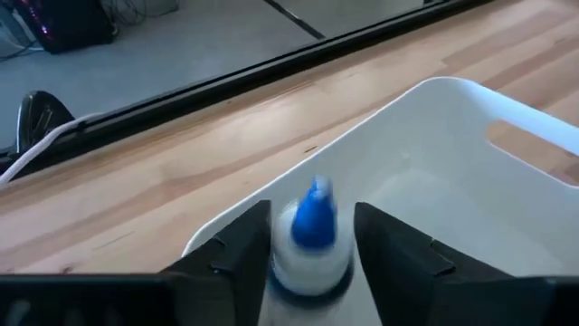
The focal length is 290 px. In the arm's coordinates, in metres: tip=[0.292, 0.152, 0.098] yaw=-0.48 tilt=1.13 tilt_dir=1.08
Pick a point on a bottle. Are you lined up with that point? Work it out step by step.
Bottle: at (312, 239)
Where the gripper would land, going straight down: (306, 308)
Offset right in the image ≈ -0.004 m
Offset up in the image ≈ -0.017 m, after correcting for the viewing angle (in raw pixels, the point is above the landing spot)
Image right, in the arm's axes = (cos(yaw), sin(yaw)) = (cos(-0.48), sin(-0.48)) = (0.887, -0.462)
Image up, in the arm's axes = (-sin(yaw), cos(yaw)) = (0.462, 0.887)
Move = offset right * image right + offset up * image up = -0.004 * (0.887, -0.462) + (-0.017) * (0.462, 0.887) = (-0.011, -0.013) m
New position = tip + move = (0.292, 0.152) + (-0.011, -0.013) = (0.281, 0.139) m
Distance to move = sqrt((-0.011)^2 + (-0.013)^2) = 0.017 m
Lined up (within 0.02 m)? 0.017 < 0.02, so yes
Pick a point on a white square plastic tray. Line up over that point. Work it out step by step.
White square plastic tray: at (470, 172)
Where the gripper would land, going straight down: (306, 308)
Offset right in the image ≈ 0.116 m
Offset up in the image ≈ 0.076 m
Image right, in the arm's axes = (cos(yaw), sin(yaw)) = (cos(-0.48), sin(-0.48)) = (0.887, -0.462)
Image up, in the arm's axes = (-sin(yaw), cos(yaw)) = (0.462, 0.887)
Move = offset right * image right + offset up * image up = 0.116 * (0.887, -0.462) + 0.076 * (0.462, 0.887) = (0.138, 0.014) m
New position = tip + move = (0.292, 0.152) + (0.138, 0.014) = (0.430, 0.166) m
Distance to move = sqrt(0.138^2 + 0.014^2) = 0.139 m
Lined up already (within 0.02 m)? 0.139 >= 0.02, so no
